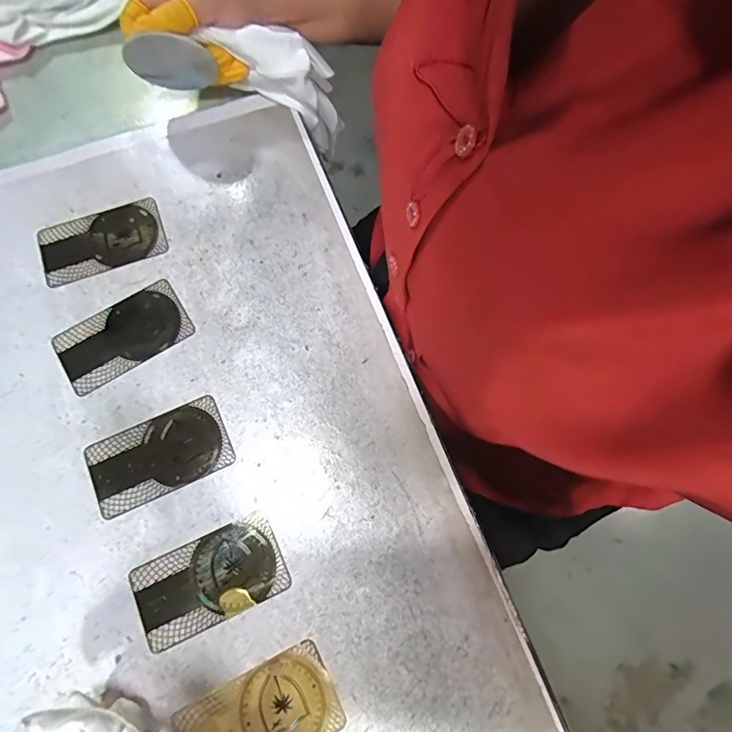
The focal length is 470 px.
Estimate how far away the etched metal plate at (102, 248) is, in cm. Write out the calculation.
Edges: (41, 259), (162, 223)
Actual size ~ 9.0 cm
Apparent size = sqrt((162 - 41)**2 + (259 - 223)**2) = 126 px
Distance from the camera = focal length * actual size / apparent size = 470 * 9.0 / 126 = 33.6 cm
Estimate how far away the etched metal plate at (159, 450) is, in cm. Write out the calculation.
Edges: (92, 485), (224, 429)
Actual size ~ 9.1 cm
Apparent size = sqrt((224 - 92)**2 + (485 - 429)**2) = 143 px
Distance from the camera = focal length * actual size / apparent size = 470 * 9.1 / 143 = 29.9 cm
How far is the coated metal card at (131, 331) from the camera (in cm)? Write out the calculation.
Edges: (64, 371), (181, 304)
Actual size ~ 9.2 cm
Apparent size = sqrt((181 - 64)**2 + (371 - 304)**2) = 135 px
Distance from the camera = focal length * actual size / apparent size = 470 * 9.2 / 135 = 32.0 cm
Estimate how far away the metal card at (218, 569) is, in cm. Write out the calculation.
Edges: (138, 614), (279, 548)
Actual size ~ 9.2 cm
Apparent size = sqrt((279 - 138)**2 + (614 - 548)**2) = 156 px
Distance from the camera = focal length * actual size / apparent size = 470 * 9.2 / 156 = 27.7 cm
